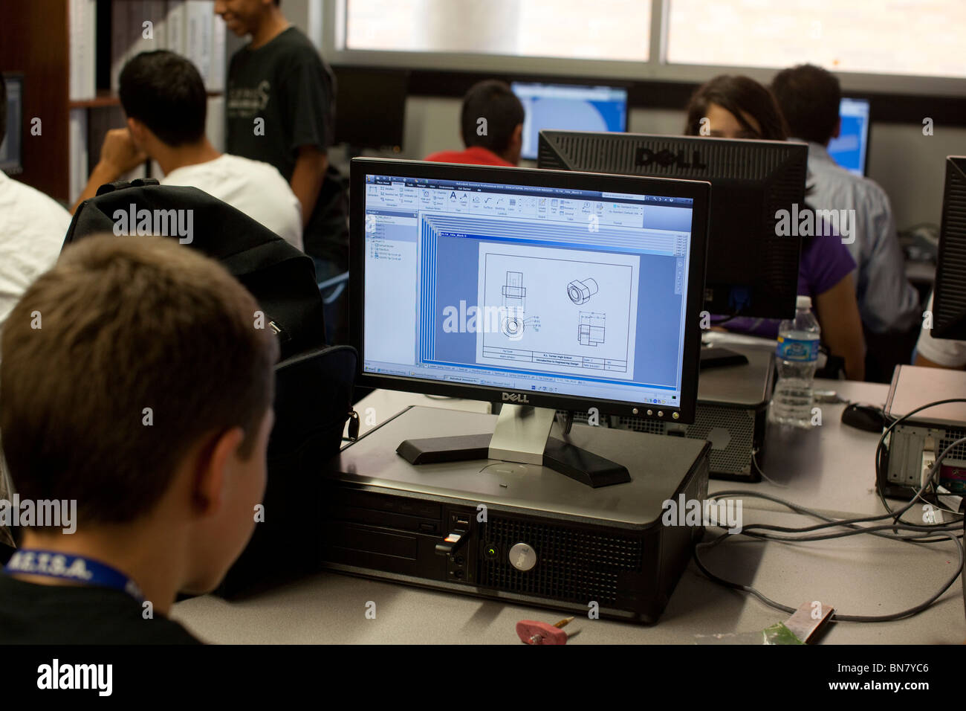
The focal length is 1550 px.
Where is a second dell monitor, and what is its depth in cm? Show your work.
Location: (733, 206)
Opposite edges: (542, 131), (797, 258)
Apparent span = √((797 - 542)² + (258 - 131)²) = 285 px
Real span ≈ 43.7 cm
Distance from the camera = focal length × real span / apparent span = 1550 × 43.7 / 285 = 237.7 cm
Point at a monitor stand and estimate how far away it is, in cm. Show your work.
Location: (520, 449)
Opposite edges: (402, 443), (626, 468)
Apparent span = √((626 - 402)² + (468 - 443)²) = 225 px
Real span ≈ 28.8 cm
Distance from the camera = focal length × real span / apparent span = 1550 × 28.8 / 225 = 198.4 cm
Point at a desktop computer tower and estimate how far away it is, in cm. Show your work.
Location: (516, 518)
Opposite edges: (325, 503), (701, 532)
Apparent span = √((701 - 325)² + (532 - 503)²) = 377 px
Real span ≈ 45.6 cm
Distance from the camera = focal length × real span / apparent span = 1550 × 45.6 / 377 = 187.5 cm
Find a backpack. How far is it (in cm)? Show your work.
Location: (221, 244)
Opposite edges: (102, 186), (322, 314)
Apparent span = √((322 - 102)² + (314 - 186)²) = 255 px
Real span ≈ 31.9 cm
Distance from the camera = focal length × real span / apparent span = 1550 × 31.9 / 255 = 193.9 cm
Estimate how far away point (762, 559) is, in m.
1.995
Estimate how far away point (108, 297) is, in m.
1.383
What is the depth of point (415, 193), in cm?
195.9
